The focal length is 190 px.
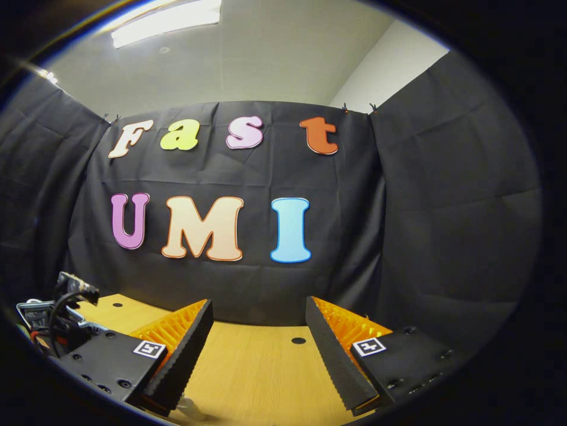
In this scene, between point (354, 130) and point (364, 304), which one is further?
point (354, 130)

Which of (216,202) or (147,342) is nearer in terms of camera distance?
(147,342)

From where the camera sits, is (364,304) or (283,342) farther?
(364,304)

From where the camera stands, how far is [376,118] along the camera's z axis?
3.095 ft

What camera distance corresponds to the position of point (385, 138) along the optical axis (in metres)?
0.883

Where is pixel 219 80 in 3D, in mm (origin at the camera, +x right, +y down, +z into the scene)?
(-679, -1785, 1594)

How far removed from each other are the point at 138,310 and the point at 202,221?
0.618 m

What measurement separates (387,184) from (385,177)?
0.052 m

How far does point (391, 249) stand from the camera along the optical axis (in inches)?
30.74

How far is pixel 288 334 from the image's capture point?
63.1cm

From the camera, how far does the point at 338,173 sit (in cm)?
89.6

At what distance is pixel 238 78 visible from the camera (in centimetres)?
162.0

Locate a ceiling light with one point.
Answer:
(166,21)

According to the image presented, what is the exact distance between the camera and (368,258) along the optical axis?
0.832 meters

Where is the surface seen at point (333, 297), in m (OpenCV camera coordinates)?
(0.245, 0.441, 0.784)

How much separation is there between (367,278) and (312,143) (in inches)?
32.22

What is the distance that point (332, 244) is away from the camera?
0.812 metres

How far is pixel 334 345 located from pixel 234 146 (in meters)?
0.956
